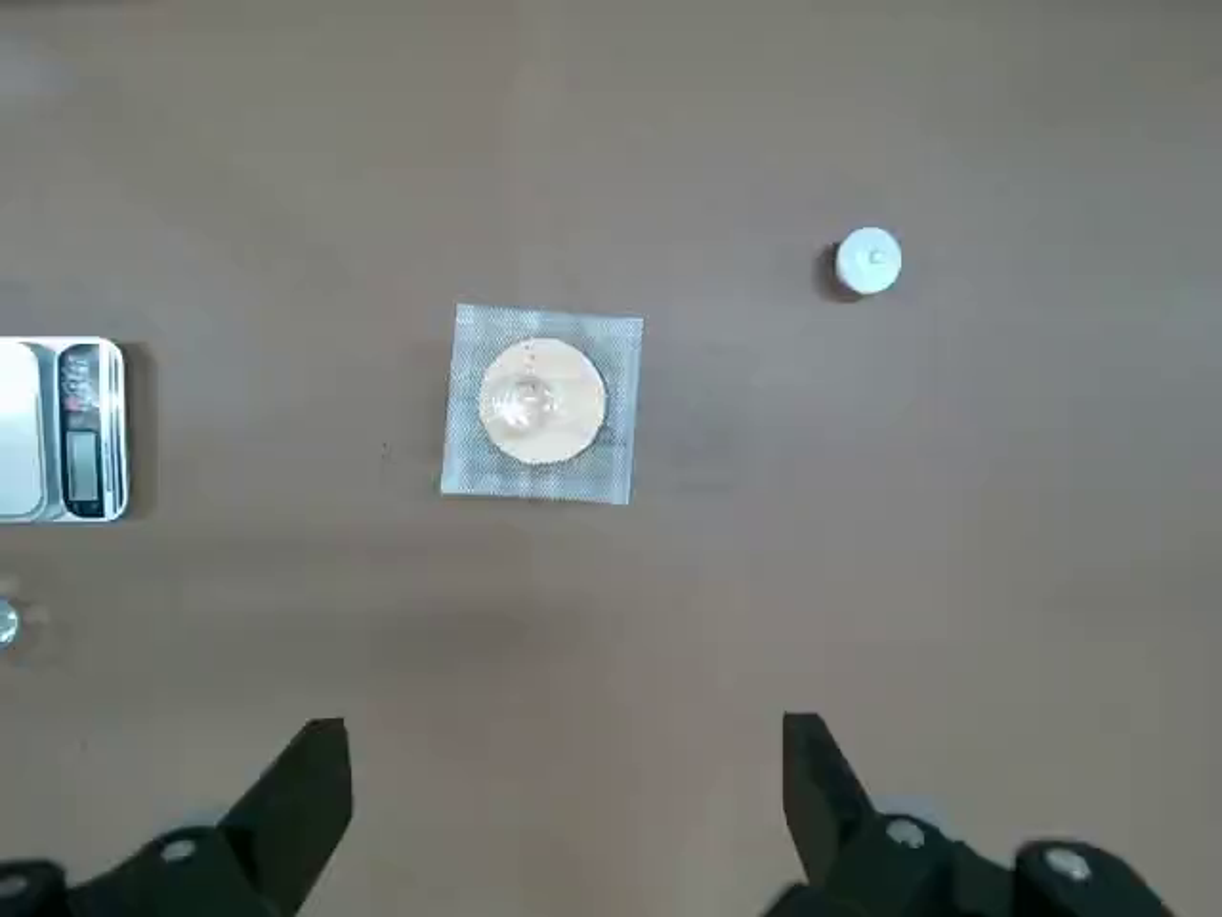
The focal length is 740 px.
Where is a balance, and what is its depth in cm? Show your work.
Pixel: (62, 383)
Endpoints: (64, 339), (64, 522)
Size in the image = 522 − 339 = 183 px
Actual size ≈ 14.8 cm
Depth = focal length × actual size ÷ size in the image = 740 × 14.8 ÷ 183 = 59.8 cm
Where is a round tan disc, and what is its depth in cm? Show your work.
Pixel: (541, 392)
Endpoints: (480, 401), (604, 401)
Size in the image = 604 − 480 = 124 px
Actual size ≈ 8.2 cm
Depth = focal length × actual size ÷ size in the image = 740 × 8.2 ÷ 124 = 48.9 cm
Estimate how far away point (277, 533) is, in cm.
61.8
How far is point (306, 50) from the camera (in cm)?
60.3
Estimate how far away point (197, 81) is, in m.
0.602
